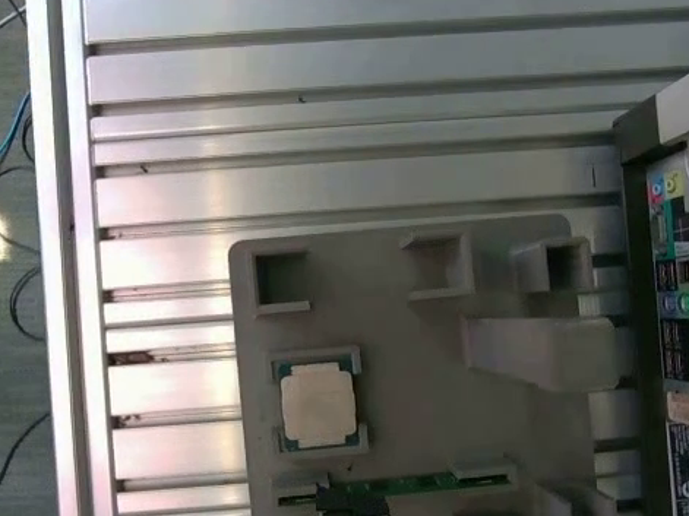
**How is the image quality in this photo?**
The image is somewhat soft and grainy, with bright reflections off the metal surface.

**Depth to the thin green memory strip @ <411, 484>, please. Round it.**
roughly 34 centimetres

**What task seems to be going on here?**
computer parts assembly

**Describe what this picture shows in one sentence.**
A grey moulded holder carrying a square processor chip and a thin green circuit board sits on a ridged metal surface, with part of a computer's port panel at the right edge.

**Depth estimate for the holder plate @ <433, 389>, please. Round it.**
roughly 36 centimetres

